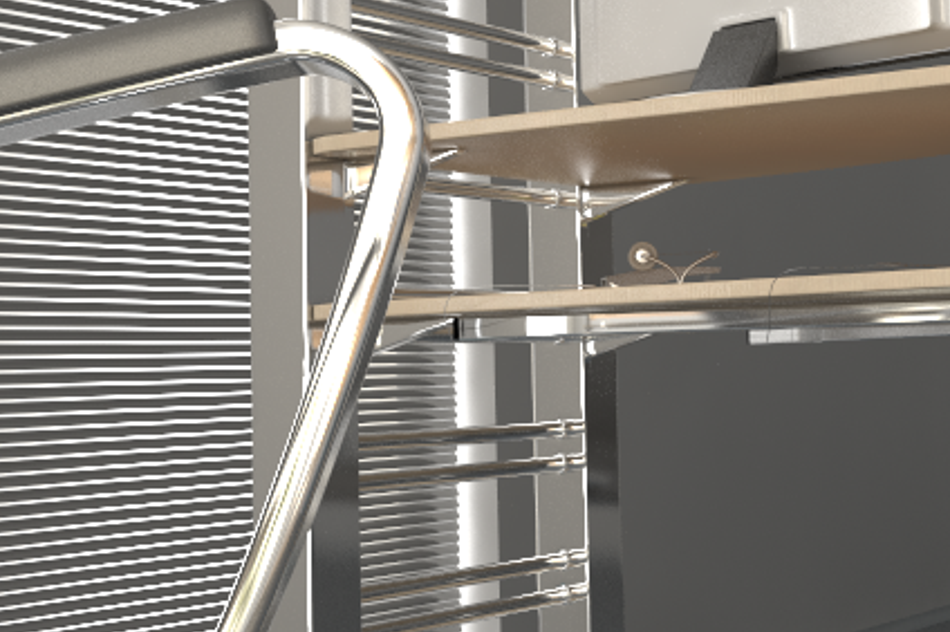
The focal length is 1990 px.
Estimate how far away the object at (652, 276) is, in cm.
221.9
